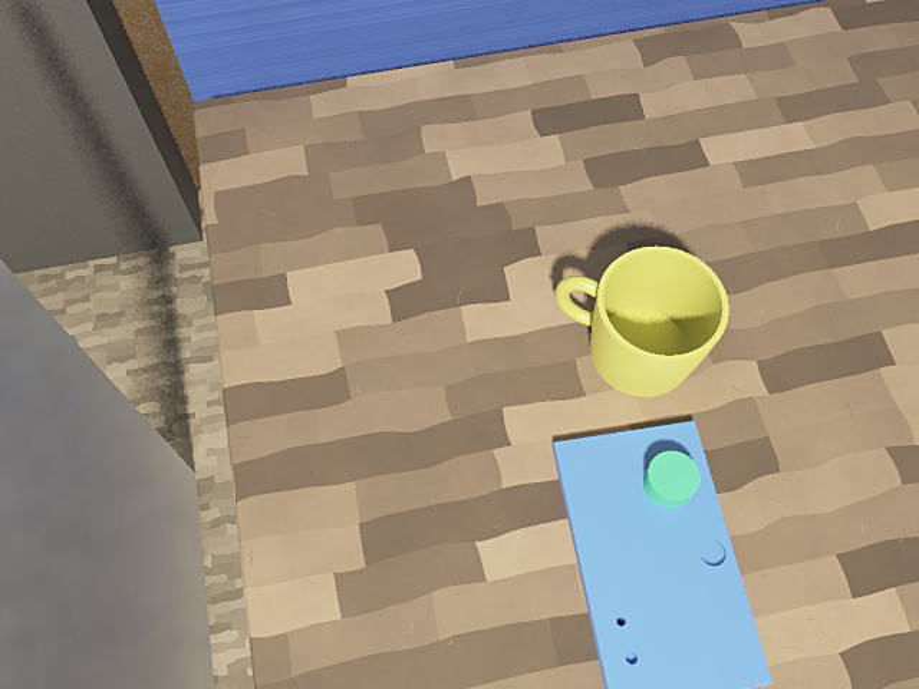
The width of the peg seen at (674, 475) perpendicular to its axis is 3 cm.
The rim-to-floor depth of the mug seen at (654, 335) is 7 cm.
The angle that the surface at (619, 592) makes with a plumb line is 90 deg.
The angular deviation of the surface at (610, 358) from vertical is 4 deg.
